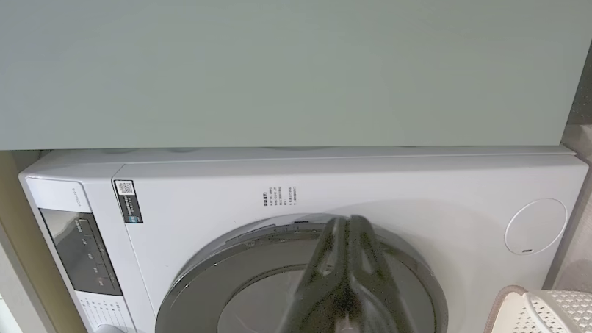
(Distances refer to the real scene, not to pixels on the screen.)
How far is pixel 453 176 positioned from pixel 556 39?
231 mm

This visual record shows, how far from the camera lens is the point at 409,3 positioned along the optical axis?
0.446 m

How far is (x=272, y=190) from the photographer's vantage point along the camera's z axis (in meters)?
0.525

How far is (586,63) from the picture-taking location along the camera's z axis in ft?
1.558

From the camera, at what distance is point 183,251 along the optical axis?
56.6cm

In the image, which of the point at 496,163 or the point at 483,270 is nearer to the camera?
the point at 496,163

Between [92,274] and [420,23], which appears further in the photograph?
[92,274]

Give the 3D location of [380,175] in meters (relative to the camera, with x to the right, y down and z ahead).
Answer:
(0.123, 0.013, 0.517)

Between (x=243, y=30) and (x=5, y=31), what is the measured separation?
269 millimetres

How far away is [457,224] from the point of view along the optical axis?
55.3cm

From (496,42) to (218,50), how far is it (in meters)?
0.360

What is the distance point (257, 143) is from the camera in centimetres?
51.3

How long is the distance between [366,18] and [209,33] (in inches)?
7.47

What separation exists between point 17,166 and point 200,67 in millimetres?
320

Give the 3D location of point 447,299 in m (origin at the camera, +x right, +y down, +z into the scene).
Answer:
(0.280, 0.247, 0.618)

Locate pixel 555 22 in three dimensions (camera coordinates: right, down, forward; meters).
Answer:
(0.346, -0.195, 0.450)

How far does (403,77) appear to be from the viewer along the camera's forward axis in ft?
1.570

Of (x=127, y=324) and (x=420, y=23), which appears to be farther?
(x=127, y=324)

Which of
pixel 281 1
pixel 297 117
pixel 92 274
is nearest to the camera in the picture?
pixel 281 1

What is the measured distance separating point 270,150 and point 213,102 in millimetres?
100

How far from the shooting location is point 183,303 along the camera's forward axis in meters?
0.555

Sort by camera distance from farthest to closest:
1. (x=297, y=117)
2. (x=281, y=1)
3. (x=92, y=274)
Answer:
1. (x=92, y=274)
2. (x=297, y=117)
3. (x=281, y=1)

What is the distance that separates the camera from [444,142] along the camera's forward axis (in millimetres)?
512
